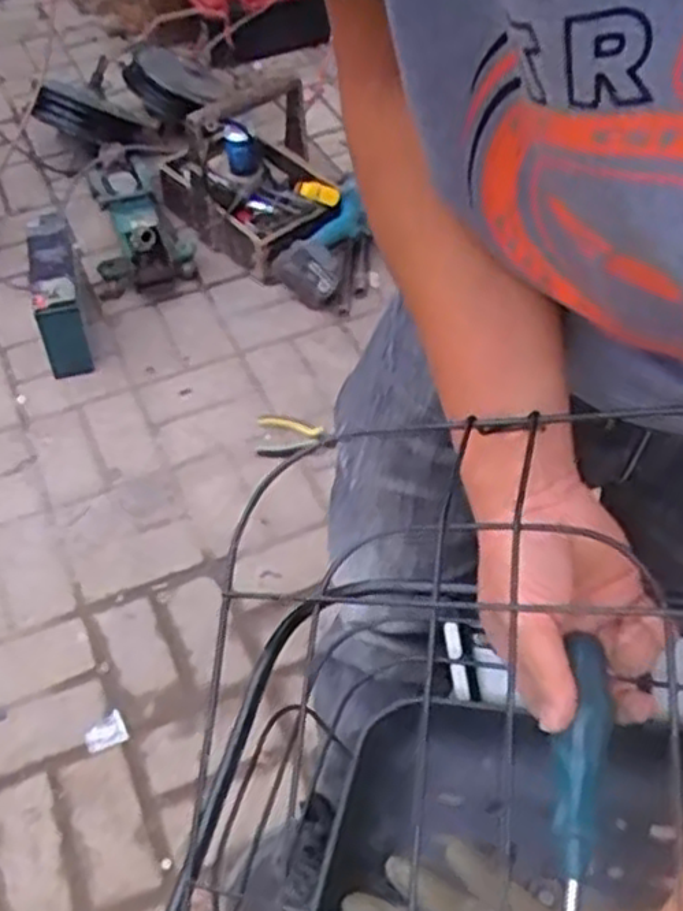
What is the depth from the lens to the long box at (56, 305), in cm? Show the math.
Opposite edges: (48, 212), (72, 377)
True size parallel to the image plane ≈ 28.9 cm
Size in the image = √((72 - 48)² + (377 - 212)²) = 167 px
Focal length ≈ 880 px
Depth = focal length × true size / size in the image = 880 × 28.9 / 167 = 152.3 cm
